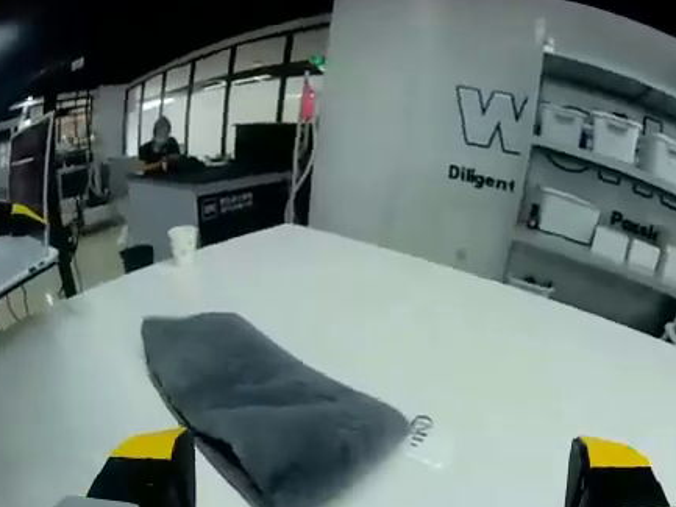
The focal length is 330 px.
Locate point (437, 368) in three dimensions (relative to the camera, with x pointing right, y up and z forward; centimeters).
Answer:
(15.0, -17.3, 46.1)

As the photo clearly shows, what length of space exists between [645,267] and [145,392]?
8.028ft

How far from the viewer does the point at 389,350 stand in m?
0.499

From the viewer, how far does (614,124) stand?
1.192 metres

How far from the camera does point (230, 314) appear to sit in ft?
1.703

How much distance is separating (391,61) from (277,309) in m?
2.448

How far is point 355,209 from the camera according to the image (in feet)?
9.233

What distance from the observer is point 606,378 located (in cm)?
42.4

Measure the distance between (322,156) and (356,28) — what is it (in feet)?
3.916

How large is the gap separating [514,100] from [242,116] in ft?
10.635

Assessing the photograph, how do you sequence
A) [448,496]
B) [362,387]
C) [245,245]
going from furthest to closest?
[245,245] > [362,387] > [448,496]

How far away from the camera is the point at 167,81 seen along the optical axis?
4.635 m

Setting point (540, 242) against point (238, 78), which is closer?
point (540, 242)

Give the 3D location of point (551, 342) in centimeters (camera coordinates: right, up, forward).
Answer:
(42.4, -17.0, 54.1)

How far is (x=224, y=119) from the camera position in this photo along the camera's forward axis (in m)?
4.122

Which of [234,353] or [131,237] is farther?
[131,237]

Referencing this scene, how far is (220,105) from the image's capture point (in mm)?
4098

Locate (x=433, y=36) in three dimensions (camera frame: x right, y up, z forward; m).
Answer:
(0.683, 1.730, 2.111)

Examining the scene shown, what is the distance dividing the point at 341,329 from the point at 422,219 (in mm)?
2186

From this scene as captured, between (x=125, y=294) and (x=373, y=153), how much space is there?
91.96 inches

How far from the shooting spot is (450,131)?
7.581ft

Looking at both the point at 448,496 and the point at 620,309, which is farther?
the point at 620,309

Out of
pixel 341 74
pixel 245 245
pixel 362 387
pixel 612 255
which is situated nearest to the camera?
pixel 362 387
